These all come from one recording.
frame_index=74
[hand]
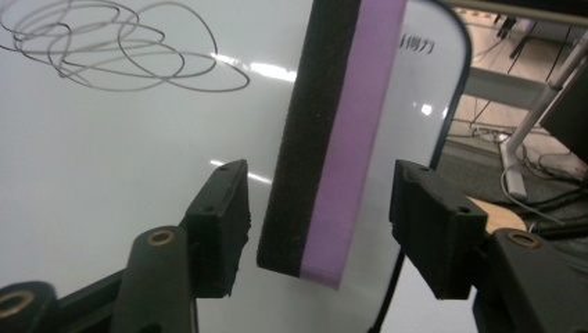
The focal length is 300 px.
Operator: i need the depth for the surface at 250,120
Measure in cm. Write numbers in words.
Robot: Sixteen centimetres.
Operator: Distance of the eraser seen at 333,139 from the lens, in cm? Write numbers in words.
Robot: Eleven centimetres.
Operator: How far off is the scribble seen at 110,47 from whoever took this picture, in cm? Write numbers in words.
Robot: Eighteen centimetres.
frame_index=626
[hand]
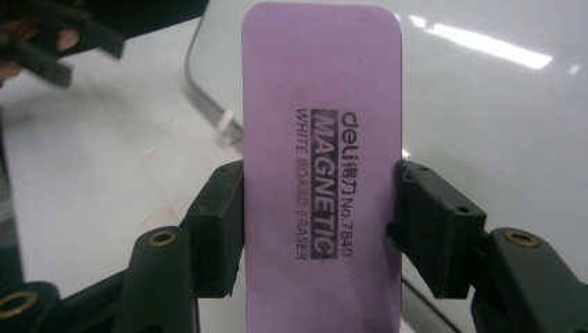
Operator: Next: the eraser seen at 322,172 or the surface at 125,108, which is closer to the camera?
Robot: The eraser seen at 322,172.
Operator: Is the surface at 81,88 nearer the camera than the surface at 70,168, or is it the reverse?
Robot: The surface at 70,168.
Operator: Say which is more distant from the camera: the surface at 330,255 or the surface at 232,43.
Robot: The surface at 232,43.
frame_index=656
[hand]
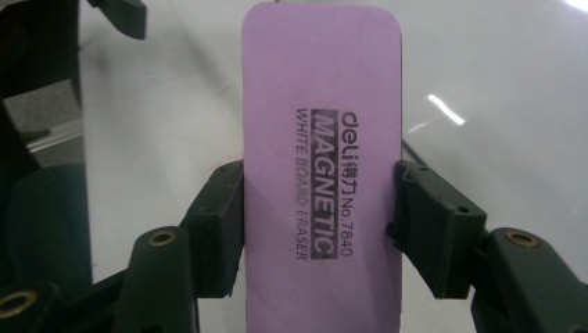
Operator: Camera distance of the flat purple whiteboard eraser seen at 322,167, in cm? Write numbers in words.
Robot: Nine centimetres.
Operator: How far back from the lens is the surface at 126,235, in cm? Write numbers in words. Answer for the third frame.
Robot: Nineteen centimetres.
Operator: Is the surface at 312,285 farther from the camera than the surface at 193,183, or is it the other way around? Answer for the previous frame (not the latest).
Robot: The surface at 193,183.
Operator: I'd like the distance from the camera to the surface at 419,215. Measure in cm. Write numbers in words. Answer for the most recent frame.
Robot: Eight centimetres.
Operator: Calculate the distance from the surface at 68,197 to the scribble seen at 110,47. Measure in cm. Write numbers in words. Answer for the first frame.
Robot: Ten centimetres.
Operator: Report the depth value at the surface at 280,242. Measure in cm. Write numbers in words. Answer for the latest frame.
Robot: Nine centimetres.
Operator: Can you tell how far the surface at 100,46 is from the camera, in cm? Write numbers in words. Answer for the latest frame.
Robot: Thirty-one centimetres.
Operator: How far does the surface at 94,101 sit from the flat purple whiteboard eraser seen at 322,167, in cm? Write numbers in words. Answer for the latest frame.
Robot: Twenty-five centimetres.
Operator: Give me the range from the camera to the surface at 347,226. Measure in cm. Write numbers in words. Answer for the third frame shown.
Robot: Nine centimetres.
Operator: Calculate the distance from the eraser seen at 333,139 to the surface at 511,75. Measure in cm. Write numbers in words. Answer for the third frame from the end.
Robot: One hundred eighty-seven centimetres.
